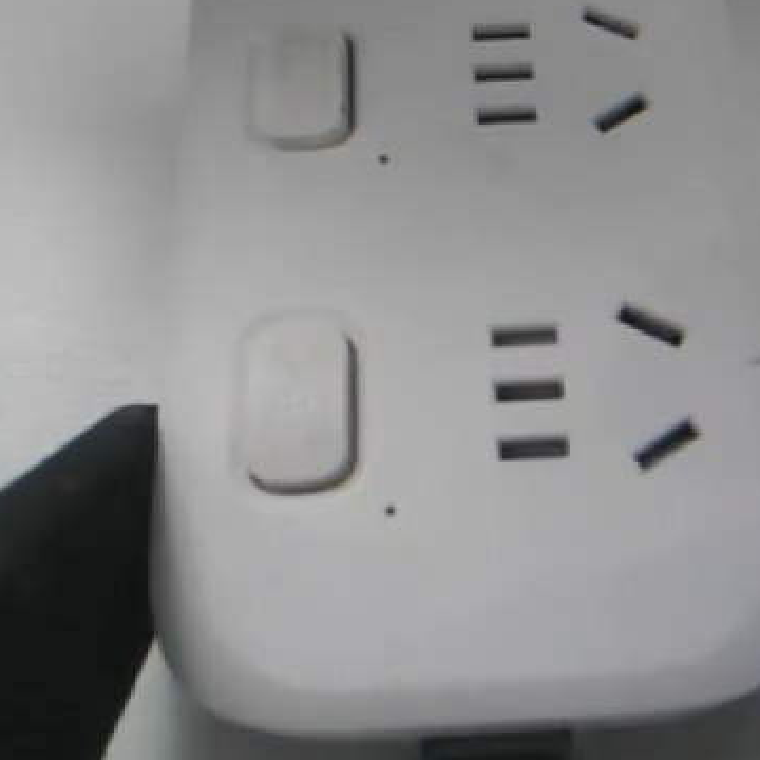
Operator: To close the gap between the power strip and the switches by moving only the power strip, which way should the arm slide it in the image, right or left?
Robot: Left
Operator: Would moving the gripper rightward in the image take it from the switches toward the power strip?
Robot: Yes
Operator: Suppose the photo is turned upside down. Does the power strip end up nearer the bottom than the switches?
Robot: No
